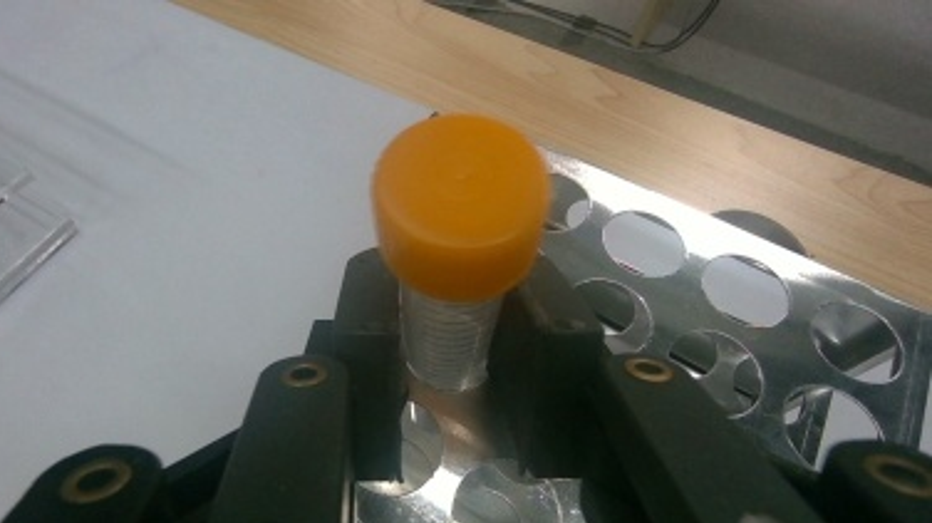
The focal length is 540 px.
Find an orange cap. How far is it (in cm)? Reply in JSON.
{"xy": [459, 192], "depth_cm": 5.4}
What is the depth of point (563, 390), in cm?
7.8
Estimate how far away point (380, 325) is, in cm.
7.6
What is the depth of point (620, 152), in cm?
26.7
